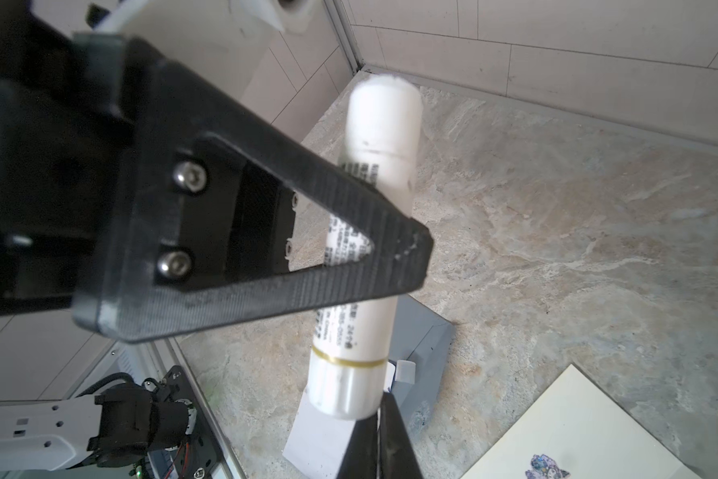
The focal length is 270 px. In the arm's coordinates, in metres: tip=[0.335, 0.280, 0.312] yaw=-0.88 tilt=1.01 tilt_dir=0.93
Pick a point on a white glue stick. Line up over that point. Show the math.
White glue stick: pixel (352, 330)
Spot straight below the gripper: (369, 411)
Error right in the picture ≈ 0.007 m (as if seen from straight overhead; perspective puts the point's pixel left of the landing spot)
Error up in the picture ≈ 0.019 m
Picture right, in the arm's axes = (cos(yaw), sin(yaw)) = (cos(-0.88), sin(-0.88)) = (0.637, -0.771)
Picture up, in the arm's axes = (-sin(yaw), cos(yaw)) = (0.771, 0.637)
Move = error right × picture right + error up × picture up = 0.007 × (0.637, -0.771) + 0.019 × (0.771, 0.637) = (0.019, 0.007) m
Target = tip + move = (0.335, 0.280) + (0.019, 0.007) = (0.354, 0.287) m
Distance to move = √(0.019² + 0.007²) = 0.02025 m
Lined up to begin with (within 0.02 m)? 0.02025 ≥ 0.02, so no
